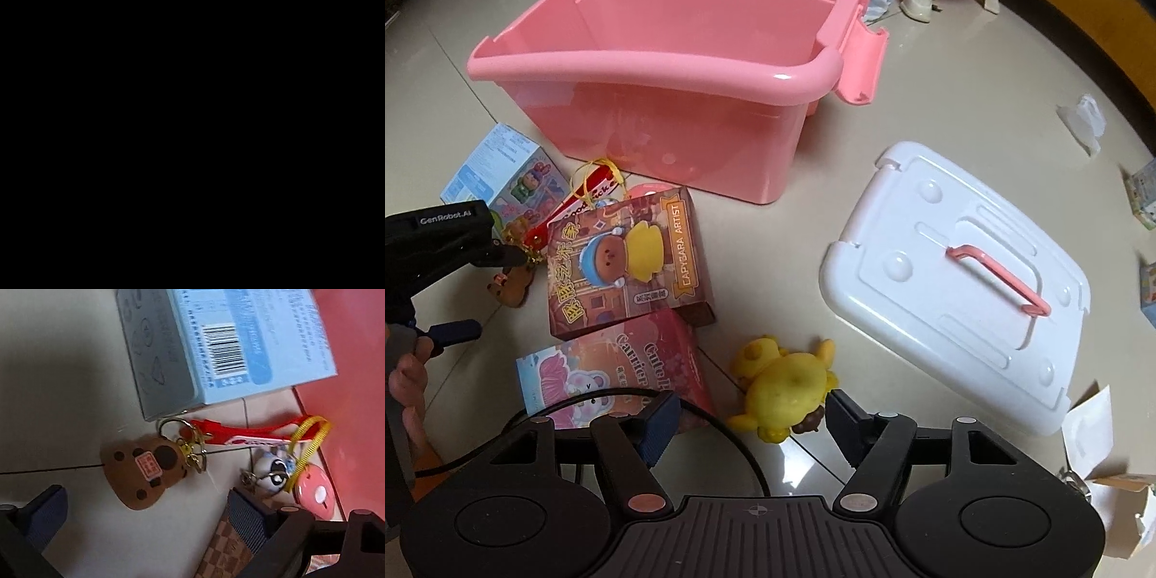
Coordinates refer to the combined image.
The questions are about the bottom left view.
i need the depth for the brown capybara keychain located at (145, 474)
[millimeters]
Approx. 164 mm
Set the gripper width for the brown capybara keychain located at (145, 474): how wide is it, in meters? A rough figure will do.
Approx. 0.04 m
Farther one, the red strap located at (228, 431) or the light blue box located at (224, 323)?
The red strap
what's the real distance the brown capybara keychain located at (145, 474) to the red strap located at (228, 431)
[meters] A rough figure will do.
Approx. 0.06 m
